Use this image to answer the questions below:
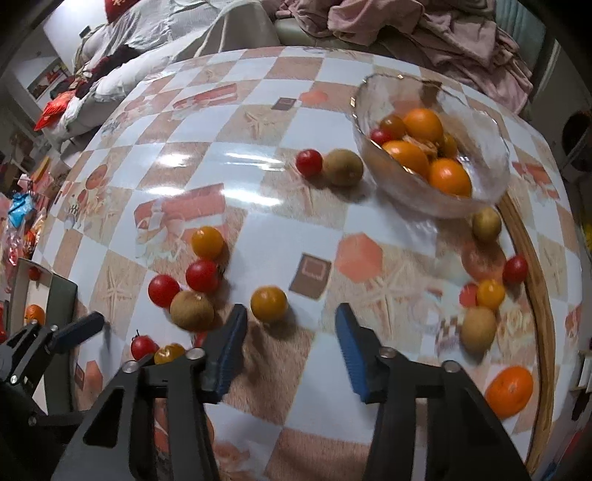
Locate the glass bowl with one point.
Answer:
[492, 174]

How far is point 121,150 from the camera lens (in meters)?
0.215

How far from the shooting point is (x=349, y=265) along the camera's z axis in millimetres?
134

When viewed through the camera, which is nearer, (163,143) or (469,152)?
(469,152)

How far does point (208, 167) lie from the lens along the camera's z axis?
0.175m

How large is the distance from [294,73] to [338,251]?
23.5 cm

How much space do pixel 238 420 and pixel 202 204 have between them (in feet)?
0.501

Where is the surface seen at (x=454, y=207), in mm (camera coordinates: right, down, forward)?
(92, -25, 102)

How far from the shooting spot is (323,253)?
13.8cm

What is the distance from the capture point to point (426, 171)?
0.389 ft

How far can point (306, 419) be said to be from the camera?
0.347ft

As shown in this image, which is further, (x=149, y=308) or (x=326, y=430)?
(x=149, y=308)

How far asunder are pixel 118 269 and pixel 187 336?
93 millimetres

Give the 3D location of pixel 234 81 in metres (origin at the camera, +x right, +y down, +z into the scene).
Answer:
(-0.073, -0.221, 0.228)

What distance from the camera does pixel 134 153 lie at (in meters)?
0.205

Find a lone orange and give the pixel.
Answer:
(510, 389)

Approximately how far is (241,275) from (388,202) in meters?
0.110

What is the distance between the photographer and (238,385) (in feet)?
0.383

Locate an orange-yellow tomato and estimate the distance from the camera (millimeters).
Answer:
(269, 303), 113 millimeters

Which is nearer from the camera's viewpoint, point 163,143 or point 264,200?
point 264,200
